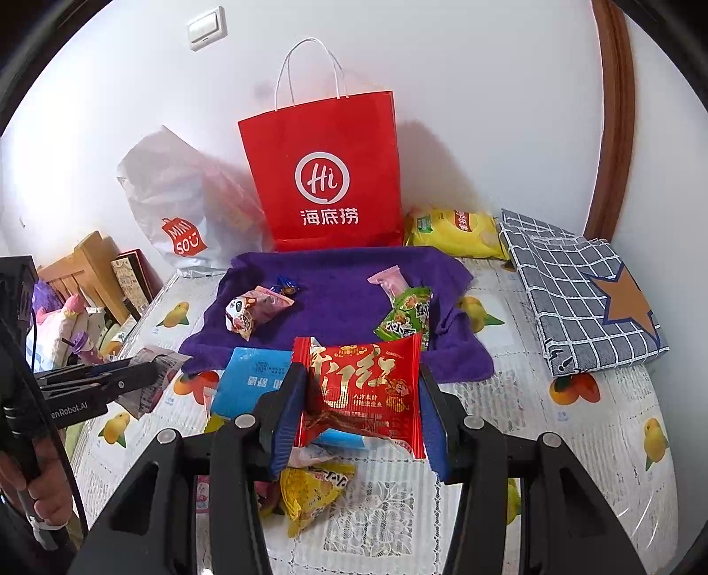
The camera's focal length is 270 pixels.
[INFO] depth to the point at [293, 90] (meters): 0.37
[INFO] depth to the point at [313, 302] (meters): 0.40
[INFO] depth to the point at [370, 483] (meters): 0.22
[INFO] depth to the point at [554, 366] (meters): 0.25
